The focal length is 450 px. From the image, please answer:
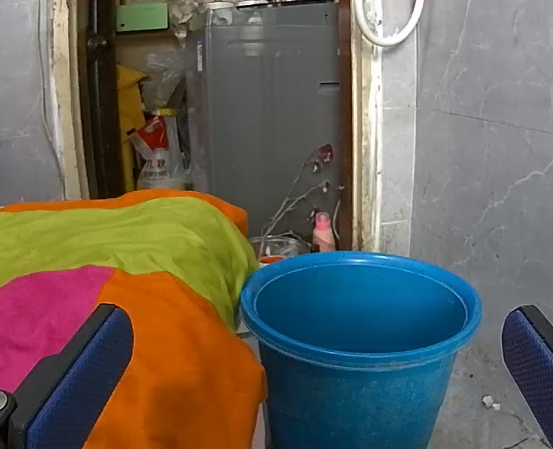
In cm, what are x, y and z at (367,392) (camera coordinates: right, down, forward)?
(8.1, 15.7, 38.6)

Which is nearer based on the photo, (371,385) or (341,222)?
(371,385)

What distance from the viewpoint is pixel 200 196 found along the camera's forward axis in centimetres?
59.2

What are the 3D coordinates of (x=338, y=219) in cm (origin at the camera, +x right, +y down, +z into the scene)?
(18.1, -1.3, 128.4)

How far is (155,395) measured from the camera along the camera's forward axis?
235 millimetres

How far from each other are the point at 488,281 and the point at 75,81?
1.00m

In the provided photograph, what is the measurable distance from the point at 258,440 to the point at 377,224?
0.90 m

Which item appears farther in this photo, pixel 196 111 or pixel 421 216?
pixel 196 111

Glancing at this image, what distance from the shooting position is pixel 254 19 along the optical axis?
1252 mm

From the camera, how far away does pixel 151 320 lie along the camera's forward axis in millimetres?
286

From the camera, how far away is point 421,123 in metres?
1.03

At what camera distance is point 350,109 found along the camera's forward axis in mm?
1091

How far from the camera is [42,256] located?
1.295 feet

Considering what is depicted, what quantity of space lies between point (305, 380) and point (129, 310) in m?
0.19

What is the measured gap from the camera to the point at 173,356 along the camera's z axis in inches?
10.41

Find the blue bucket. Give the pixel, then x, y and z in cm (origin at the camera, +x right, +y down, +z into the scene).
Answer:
(360, 377), at (7.3, 13.8, 37.6)

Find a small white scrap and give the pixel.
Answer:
(490,402)

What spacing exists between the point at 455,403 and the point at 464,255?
0.33 m

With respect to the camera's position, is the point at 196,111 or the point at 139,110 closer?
the point at 196,111
